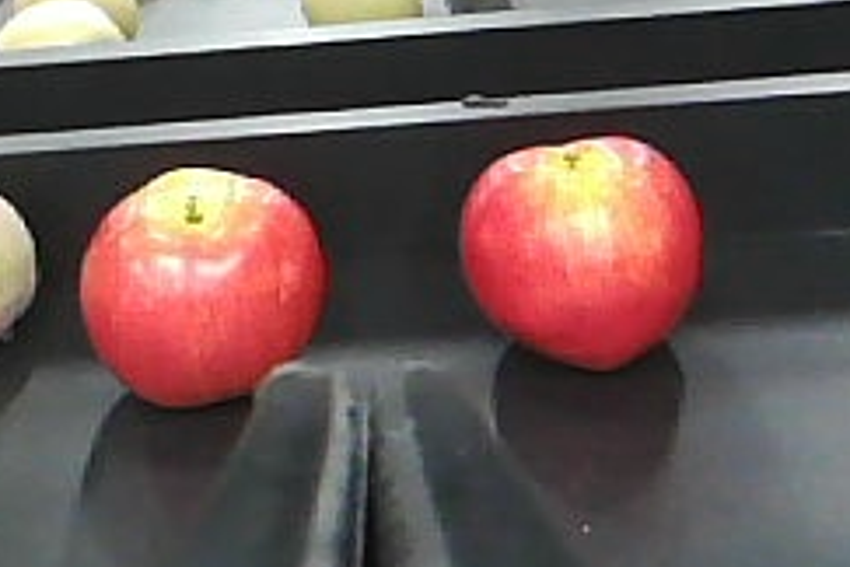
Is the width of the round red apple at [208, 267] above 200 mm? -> Nope
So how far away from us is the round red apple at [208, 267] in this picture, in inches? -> 26.4 in
